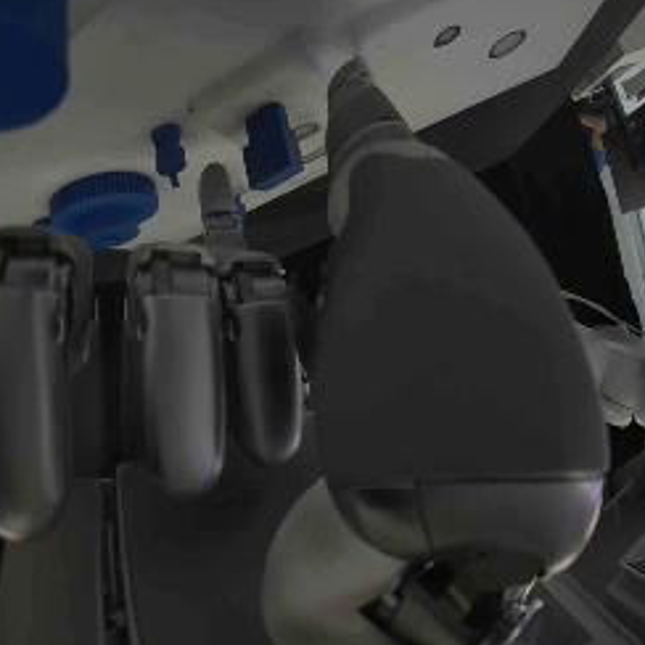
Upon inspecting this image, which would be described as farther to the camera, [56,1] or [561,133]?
[561,133]

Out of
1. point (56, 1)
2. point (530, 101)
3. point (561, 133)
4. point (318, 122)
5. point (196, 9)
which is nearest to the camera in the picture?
point (56, 1)

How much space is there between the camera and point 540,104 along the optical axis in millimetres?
317

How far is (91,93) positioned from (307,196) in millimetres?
253

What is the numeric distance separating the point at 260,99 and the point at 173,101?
1.40 inches

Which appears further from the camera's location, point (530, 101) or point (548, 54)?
point (530, 101)

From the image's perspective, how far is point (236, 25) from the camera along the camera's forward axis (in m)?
0.093

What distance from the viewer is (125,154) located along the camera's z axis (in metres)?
0.139

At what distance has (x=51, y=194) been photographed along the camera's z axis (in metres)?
0.141

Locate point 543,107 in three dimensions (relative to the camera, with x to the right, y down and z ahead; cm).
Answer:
(25.9, -18.2, 32.9)

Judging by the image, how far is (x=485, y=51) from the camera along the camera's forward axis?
151mm

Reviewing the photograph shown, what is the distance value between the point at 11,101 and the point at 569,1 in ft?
0.724

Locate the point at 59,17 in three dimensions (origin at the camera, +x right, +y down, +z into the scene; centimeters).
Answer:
(-2.4, -2.1, 2.1)

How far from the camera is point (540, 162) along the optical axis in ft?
3.754

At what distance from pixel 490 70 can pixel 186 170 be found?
7.46 inches

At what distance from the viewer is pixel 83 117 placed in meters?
0.102

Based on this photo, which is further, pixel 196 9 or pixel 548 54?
pixel 548 54

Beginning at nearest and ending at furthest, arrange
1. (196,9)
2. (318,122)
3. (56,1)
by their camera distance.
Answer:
(56,1) → (196,9) → (318,122)

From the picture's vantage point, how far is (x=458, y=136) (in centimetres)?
31.8

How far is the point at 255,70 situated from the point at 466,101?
0.599ft

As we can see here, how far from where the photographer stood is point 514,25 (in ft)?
0.431

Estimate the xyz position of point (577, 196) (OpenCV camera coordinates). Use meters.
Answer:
(1.026, -0.340, 1.173)

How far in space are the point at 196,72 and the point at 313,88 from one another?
5.0 centimetres
